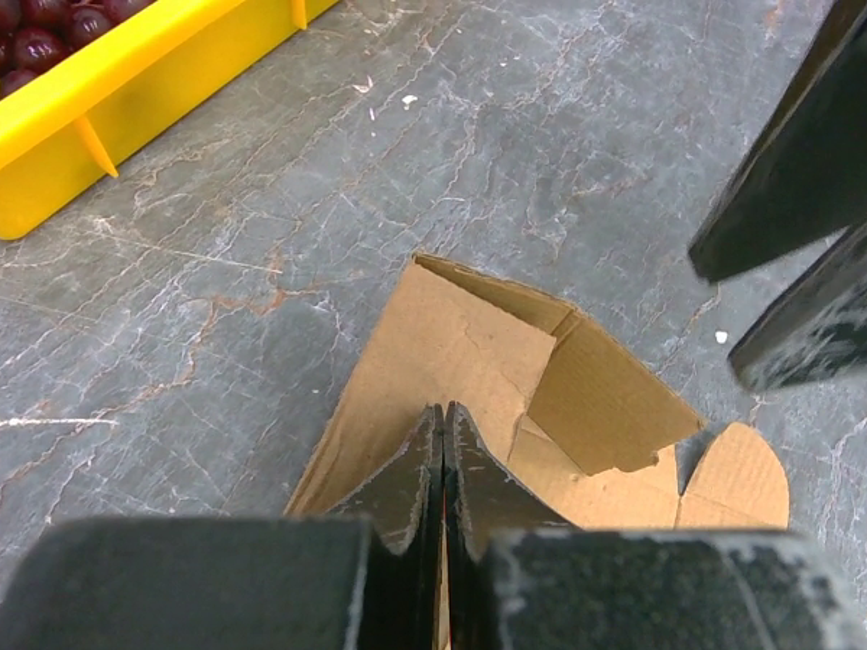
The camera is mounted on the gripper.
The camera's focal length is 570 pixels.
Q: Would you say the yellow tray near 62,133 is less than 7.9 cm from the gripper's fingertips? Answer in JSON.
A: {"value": false}
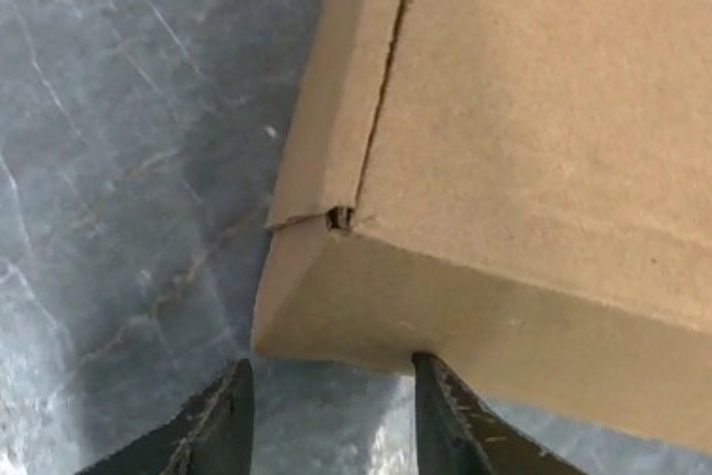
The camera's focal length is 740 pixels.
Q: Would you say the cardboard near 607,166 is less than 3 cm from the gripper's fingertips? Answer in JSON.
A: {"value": false}
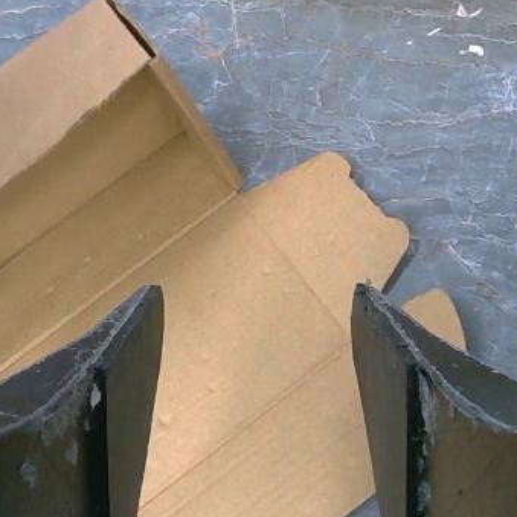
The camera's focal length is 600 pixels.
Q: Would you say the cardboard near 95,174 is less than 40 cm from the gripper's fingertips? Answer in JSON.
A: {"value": true}
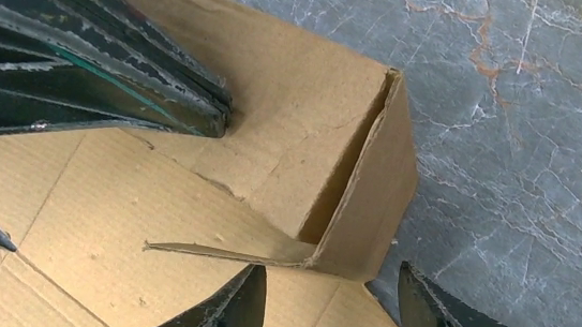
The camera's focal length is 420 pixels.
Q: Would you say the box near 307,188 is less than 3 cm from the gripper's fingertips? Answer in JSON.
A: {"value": false}
